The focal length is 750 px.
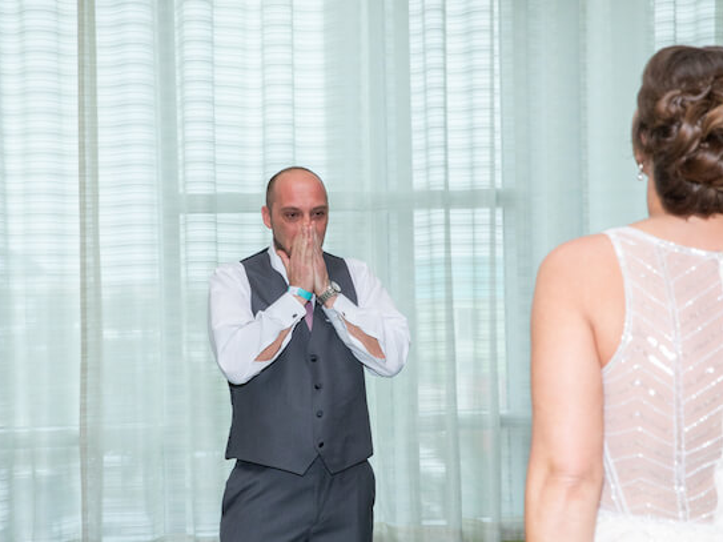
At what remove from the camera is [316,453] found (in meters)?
1.90

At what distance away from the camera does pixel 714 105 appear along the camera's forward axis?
0.89m

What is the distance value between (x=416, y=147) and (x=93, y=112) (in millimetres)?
1415

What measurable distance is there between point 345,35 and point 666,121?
2.59m

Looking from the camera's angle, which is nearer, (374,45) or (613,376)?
(613,376)

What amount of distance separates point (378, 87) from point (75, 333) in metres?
1.72

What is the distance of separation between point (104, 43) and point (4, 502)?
204cm

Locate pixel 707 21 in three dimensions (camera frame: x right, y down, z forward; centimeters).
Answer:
(153, -110, 331)

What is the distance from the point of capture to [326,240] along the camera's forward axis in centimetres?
333

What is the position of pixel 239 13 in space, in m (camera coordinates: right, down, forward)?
(-0.54, -1.13, 3.32)

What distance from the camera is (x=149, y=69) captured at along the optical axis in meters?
3.30

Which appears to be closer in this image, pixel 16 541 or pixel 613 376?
pixel 613 376

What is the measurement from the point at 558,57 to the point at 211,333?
83.7 inches

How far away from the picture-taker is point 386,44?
3327 mm

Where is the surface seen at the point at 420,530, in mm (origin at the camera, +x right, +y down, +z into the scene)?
(255, 1129, 3263)

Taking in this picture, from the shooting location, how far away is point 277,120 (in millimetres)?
3306

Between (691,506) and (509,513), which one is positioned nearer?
(691,506)

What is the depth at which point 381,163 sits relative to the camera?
329 cm

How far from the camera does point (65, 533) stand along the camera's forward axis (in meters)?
3.27

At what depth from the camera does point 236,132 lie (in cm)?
332

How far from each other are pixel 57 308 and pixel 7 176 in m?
0.62
